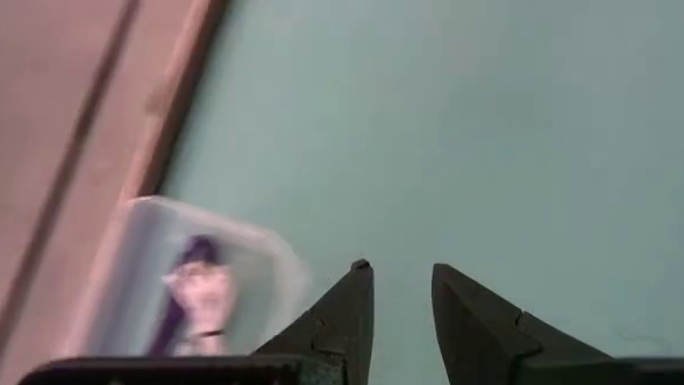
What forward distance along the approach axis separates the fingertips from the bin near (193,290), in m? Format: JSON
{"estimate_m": 0.204}
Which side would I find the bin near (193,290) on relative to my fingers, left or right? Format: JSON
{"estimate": "left"}
